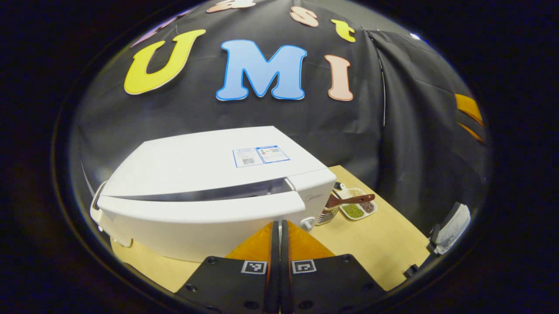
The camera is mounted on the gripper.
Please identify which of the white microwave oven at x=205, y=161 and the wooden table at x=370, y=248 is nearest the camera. From the camera's viewpoint, the closer of the white microwave oven at x=205, y=161 and the wooden table at x=370, y=248 is the white microwave oven.
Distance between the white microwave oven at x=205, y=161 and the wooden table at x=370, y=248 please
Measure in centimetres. From the white microwave oven at x=205, y=161 to the wooden table at x=370, y=248 it is 51.4 centimeters.
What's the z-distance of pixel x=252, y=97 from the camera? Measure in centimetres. The camera depth at pixel x=252, y=97 is 46.8 centimeters.
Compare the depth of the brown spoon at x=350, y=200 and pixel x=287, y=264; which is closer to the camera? Between the brown spoon at x=350, y=200 and pixel x=287, y=264, the one that comes first in depth is pixel x=287, y=264.
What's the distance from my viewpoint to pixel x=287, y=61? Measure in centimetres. Pixel x=287, y=61 lies at roughly 43.0 centimeters from the camera.
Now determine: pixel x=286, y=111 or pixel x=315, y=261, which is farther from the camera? Of the pair pixel x=286, y=111 and pixel x=315, y=261, the one farther out is pixel x=286, y=111.
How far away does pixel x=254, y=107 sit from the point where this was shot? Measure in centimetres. Measured from the camera, pixel x=254, y=107 is 49.1 centimeters away.
